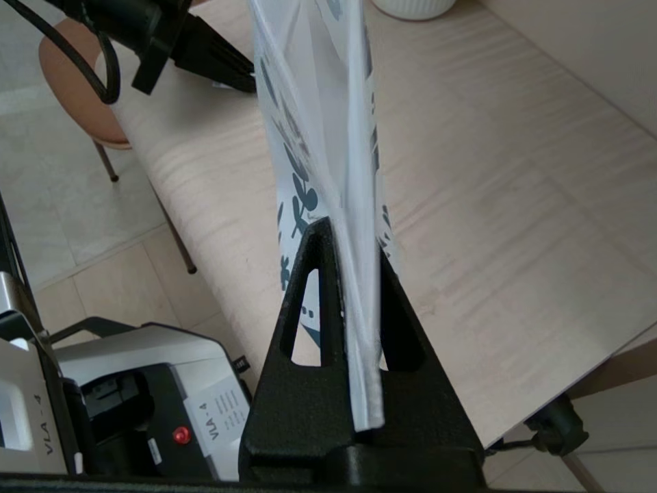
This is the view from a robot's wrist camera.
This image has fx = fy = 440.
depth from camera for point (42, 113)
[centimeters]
147.0 cm from the camera.

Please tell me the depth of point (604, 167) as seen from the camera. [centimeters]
35.1 cm, roughly.

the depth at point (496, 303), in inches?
The camera is 11.6 in from point (496, 303).

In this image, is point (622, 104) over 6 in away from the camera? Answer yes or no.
yes

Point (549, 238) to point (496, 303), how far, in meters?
Around 0.068 m.

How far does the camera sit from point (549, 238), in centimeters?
Somewhere near 31.9 cm.

